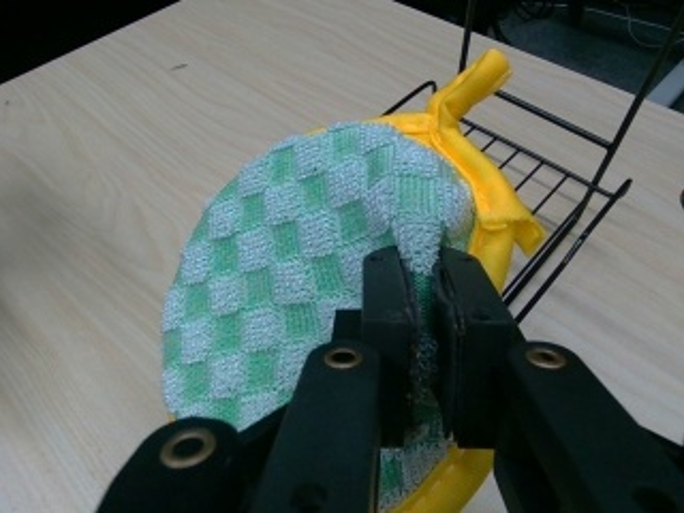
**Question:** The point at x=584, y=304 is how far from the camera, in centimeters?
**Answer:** 26.4

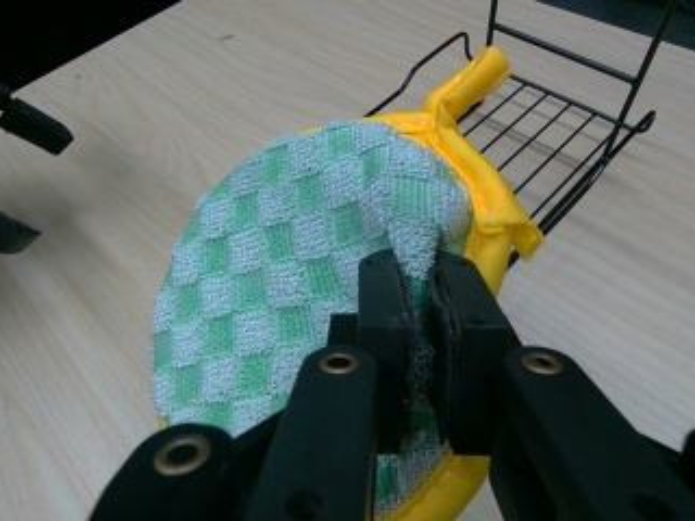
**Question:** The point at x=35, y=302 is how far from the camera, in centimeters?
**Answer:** 32.5

